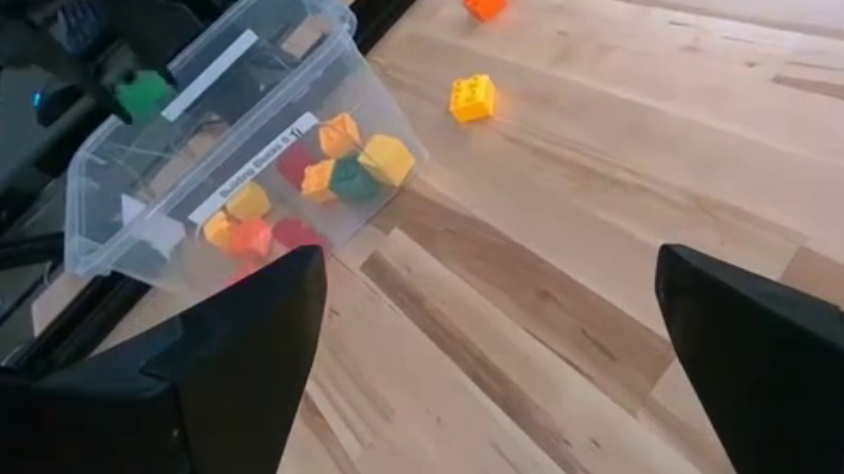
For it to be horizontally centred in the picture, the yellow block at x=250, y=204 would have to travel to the right.
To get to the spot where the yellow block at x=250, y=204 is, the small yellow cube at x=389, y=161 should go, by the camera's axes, 0.091 m to the left, 0.032 m down and 0.056 m back.
